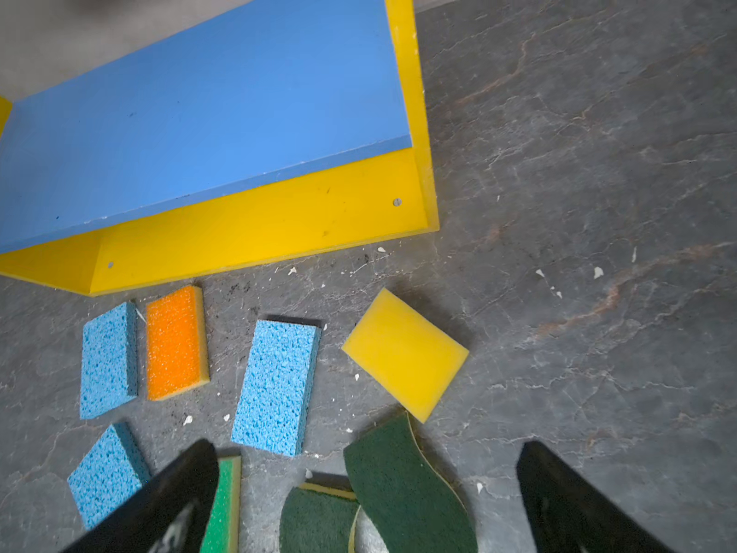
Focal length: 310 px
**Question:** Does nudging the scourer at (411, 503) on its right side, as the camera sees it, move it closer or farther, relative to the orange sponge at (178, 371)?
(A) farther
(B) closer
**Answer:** (B) closer

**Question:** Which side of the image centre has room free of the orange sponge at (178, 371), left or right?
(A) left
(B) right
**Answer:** (B) right

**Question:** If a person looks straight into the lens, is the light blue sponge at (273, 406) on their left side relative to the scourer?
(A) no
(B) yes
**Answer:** (A) no

